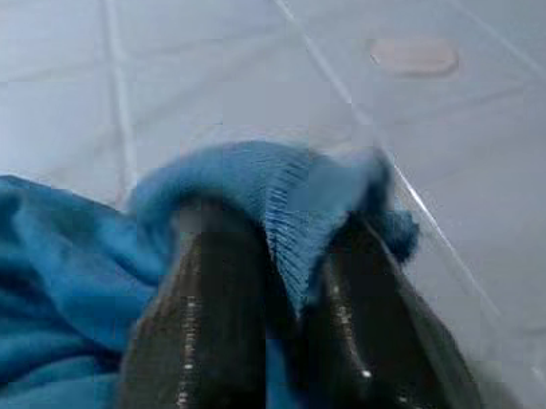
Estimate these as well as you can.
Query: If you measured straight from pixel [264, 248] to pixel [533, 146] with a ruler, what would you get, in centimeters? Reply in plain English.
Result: Measured in 3D, the distance from pixel [264, 248] to pixel [533, 146] is 21.3 cm.
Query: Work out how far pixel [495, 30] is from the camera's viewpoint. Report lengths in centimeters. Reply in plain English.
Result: The camera is separated from pixel [495, 30] by 33.7 cm.
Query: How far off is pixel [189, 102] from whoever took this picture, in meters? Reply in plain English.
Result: Pixel [189, 102] appears at a camera distance of 0.263 m.
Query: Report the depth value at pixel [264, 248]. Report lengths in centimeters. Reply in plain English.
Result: In this image, the depth of pixel [264, 248] is roughly 7.8 cm.
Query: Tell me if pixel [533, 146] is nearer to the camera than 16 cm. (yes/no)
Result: No.
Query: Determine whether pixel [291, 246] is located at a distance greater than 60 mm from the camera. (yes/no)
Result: Yes.
